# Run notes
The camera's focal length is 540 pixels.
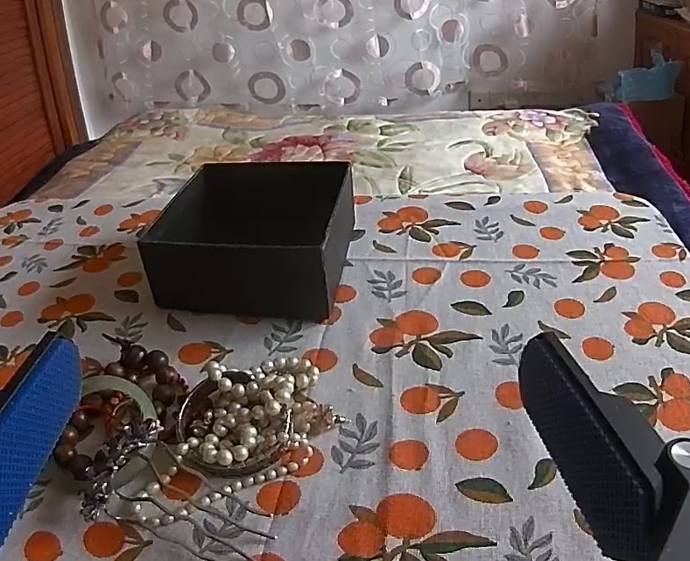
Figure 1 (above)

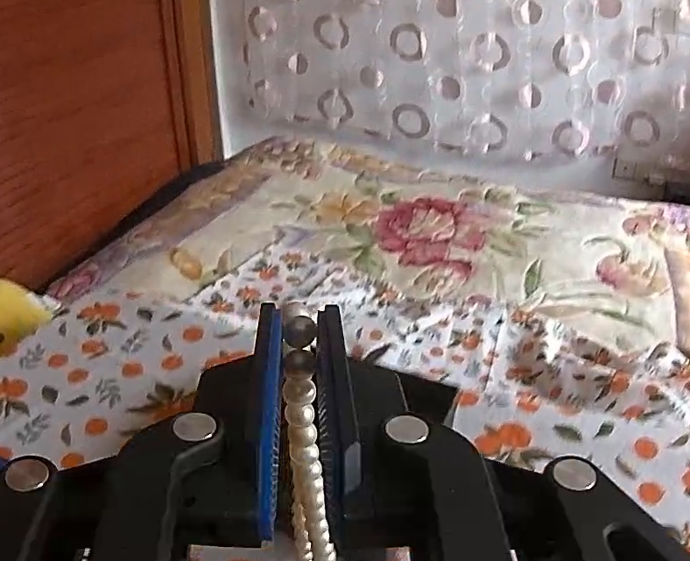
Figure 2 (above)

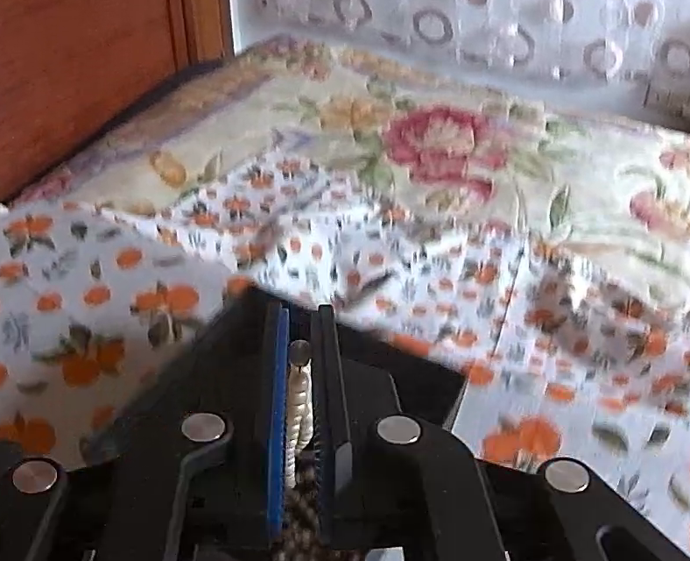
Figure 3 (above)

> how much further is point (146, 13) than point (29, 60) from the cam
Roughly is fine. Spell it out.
twenty-four centimetres
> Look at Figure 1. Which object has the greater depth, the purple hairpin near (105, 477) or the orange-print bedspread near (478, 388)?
the orange-print bedspread
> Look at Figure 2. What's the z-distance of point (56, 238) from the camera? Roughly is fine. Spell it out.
one hundred six centimetres
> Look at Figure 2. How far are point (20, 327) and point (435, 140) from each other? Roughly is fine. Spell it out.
one hundred eighty-three centimetres
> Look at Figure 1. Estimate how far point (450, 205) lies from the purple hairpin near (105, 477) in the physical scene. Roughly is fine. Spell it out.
thirty-five centimetres
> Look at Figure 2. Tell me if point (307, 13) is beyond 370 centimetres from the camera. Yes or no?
no
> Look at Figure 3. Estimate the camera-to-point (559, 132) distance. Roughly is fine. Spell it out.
one hundred six centimetres
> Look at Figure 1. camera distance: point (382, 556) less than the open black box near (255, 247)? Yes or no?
yes
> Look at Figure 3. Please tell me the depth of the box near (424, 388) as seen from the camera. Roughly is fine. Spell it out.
twenty-five centimetres
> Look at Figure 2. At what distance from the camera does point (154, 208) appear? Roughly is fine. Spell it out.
one hundred twenty-five centimetres
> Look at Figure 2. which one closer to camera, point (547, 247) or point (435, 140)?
point (547, 247)
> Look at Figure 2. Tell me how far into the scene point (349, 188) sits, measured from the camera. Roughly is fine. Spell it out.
one hundred thirty-eight centimetres
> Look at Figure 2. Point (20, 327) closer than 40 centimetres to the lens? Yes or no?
no
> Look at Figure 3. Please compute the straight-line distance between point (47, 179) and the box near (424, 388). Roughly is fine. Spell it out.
eighty-four centimetres
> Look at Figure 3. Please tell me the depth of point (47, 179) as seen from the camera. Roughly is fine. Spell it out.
eighty-four centimetres
